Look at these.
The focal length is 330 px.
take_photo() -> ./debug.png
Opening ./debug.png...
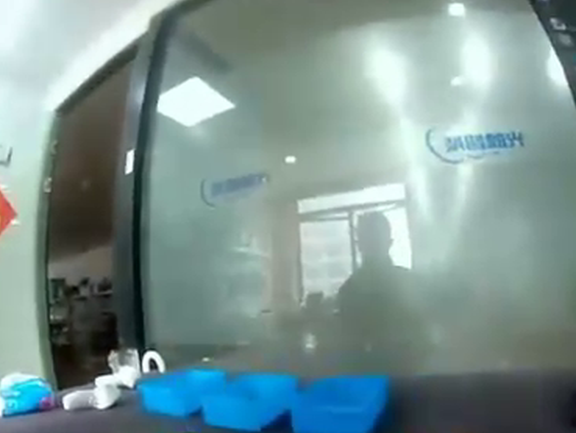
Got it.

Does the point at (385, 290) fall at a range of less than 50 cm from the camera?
no
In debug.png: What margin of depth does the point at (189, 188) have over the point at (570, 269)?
~48.9 cm
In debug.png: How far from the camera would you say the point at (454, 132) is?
~70.1 cm
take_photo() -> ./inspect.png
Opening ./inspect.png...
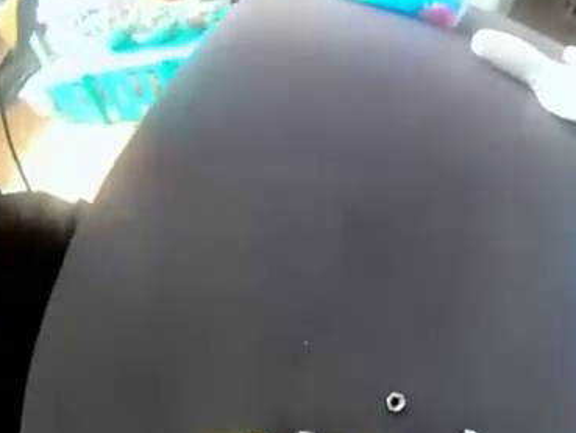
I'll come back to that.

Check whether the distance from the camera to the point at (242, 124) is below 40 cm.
yes
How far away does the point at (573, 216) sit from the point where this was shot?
~16.1 cm
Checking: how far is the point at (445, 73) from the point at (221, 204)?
~20.7 cm
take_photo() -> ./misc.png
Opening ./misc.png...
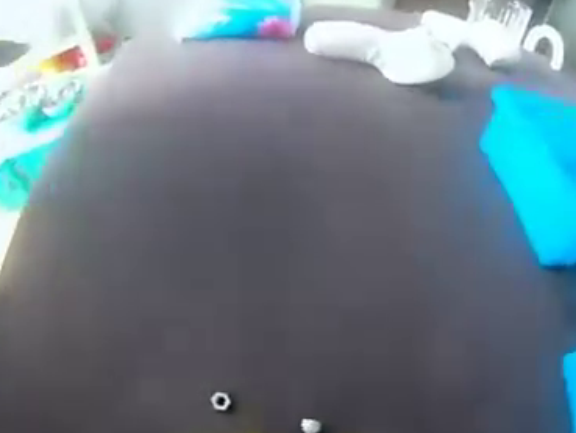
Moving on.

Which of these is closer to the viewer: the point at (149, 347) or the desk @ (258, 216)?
the point at (149, 347)
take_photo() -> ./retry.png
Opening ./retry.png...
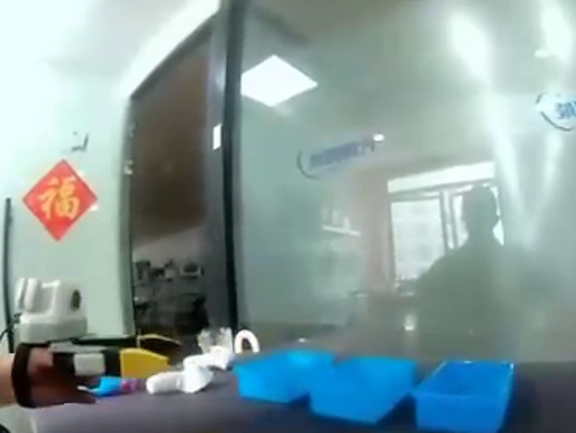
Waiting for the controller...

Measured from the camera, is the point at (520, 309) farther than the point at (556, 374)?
yes
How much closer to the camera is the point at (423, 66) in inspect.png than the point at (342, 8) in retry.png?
67.0 cm
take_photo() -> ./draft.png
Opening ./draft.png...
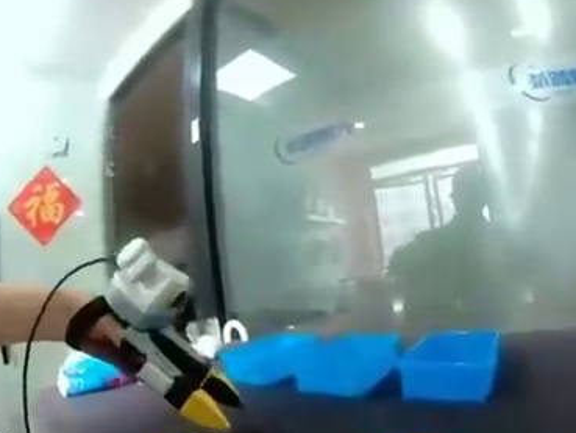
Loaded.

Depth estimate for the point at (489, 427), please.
~22.4 cm
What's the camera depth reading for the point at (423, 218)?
~67.8 cm
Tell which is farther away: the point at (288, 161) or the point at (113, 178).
the point at (113, 178)
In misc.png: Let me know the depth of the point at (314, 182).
~19.7 cm
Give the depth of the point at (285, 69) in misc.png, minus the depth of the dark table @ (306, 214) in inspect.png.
12.2 cm
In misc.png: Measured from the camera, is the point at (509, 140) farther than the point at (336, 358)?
yes
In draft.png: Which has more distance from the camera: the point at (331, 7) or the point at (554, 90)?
the point at (331, 7)
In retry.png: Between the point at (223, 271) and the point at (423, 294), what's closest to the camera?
the point at (423, 294)
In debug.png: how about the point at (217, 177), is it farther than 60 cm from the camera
yes
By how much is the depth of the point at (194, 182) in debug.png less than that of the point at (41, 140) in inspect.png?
32.1 cm
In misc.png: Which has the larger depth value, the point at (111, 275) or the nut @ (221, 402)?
the point at (111, 275)
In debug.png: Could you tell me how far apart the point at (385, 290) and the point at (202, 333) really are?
~54.4 cm
